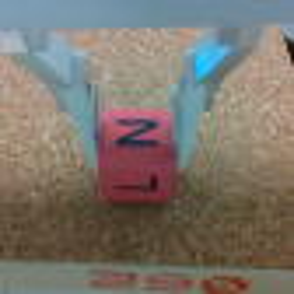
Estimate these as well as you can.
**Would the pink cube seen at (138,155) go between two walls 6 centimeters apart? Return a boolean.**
True

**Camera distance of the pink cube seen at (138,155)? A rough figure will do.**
Roughly 17 centimeters.

